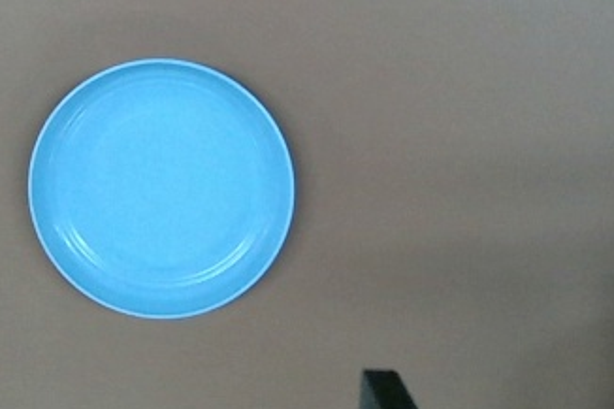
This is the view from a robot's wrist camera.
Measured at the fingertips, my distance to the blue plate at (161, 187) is 0.40 meters.
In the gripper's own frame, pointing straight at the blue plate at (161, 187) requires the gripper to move down.
